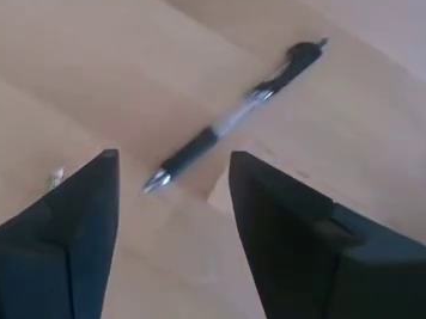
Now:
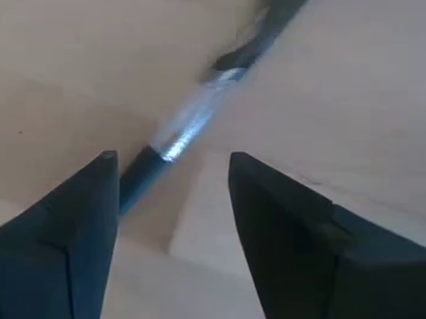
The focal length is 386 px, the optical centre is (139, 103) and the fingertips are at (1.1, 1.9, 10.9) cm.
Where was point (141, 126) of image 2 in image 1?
[204, 116]
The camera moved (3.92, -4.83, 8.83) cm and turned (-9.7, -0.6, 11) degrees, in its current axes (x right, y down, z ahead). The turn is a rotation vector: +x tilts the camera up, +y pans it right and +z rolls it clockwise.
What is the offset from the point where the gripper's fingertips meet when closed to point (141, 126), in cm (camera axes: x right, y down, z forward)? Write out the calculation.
In image 1: (204, 116)
Lens distortion: small
Corrected for the turn = (204, 116) rotated by (9.7, 0.6, -11) degrees = (204, 37)
Shift in y = 37 - 126 = -89 px
Pixels from centre = 37 - 103 = -66 px
Depth = (focal length * move down - pixels from centre * move ahead) / shift = (386 * (-4.83) - (-66) * 8.83) / (-89) = (-1864.38 - (-582.78)) / (-89) = -1281.6 / (-89) = 14.4 cm
Right of the camera = (x - centre x) * depth / focal length = (141 - 139) * 14.4 / 386 = 0.1 cm
Down from the camera = (y - centre y) * depth / focal length = (126 - 103) * 14.4 / 386 = 0.9 cm
From the fingertips = (right, down, depth) - fingertips = (0.1, 0.9, 14.4) - (1.1, 1.9, 10.9) = (-1.0, -1.0, 3.5) cm
Would closing now pinch that exact spot? no
